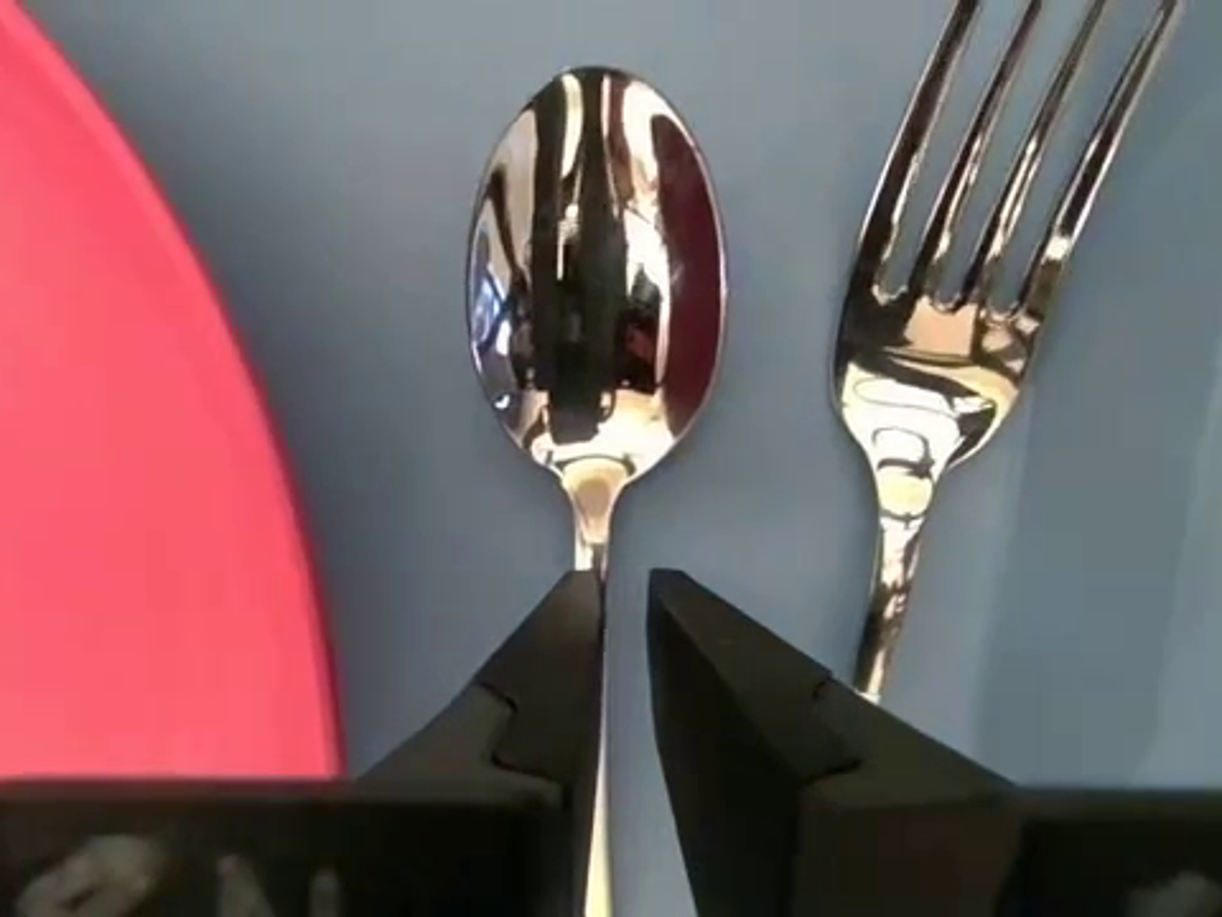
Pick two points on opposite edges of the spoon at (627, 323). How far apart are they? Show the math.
Real size: about 3.3 cm
Edge pixels: (469, 323), (721, 323)
Apparent size = 721 - 469 = 252 px
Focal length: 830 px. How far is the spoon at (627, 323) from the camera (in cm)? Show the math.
Distance from the camera = focal length * real size / apparent size = 830 * 3.3 / 252 = 10.9 cm
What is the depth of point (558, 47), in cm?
11.6
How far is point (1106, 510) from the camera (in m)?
0.103
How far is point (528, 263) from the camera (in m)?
0.107
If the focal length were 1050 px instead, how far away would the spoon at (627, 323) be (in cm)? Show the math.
Distance from the camera = focal length * real size / apparent size = 1050 * 3.3 / 252 = 13.8 cm
